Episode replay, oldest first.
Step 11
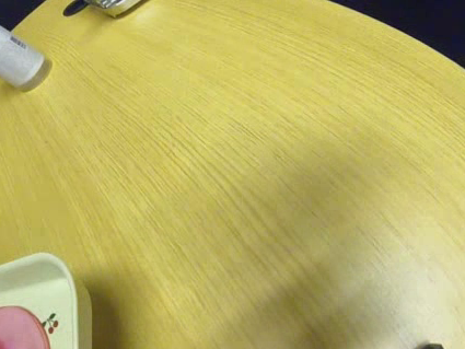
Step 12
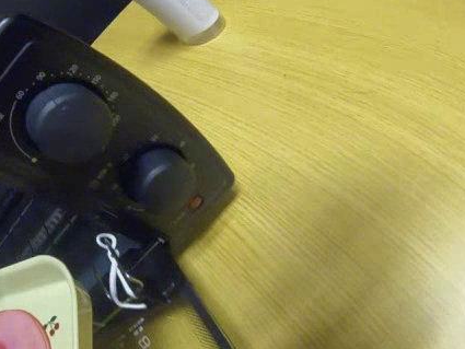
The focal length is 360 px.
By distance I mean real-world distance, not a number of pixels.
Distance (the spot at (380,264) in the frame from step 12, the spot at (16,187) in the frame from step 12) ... 20 centimeters
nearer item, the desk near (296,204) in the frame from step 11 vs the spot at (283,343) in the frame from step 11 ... the spot at (283,343) in the frame from step 11
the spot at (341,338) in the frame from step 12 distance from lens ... 18 centimeters
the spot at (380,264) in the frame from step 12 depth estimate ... 19 centimeters
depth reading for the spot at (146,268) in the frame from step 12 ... 21 centimeters
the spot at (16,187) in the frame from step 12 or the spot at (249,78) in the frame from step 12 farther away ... the spot at (249,78) in the frame from step 12
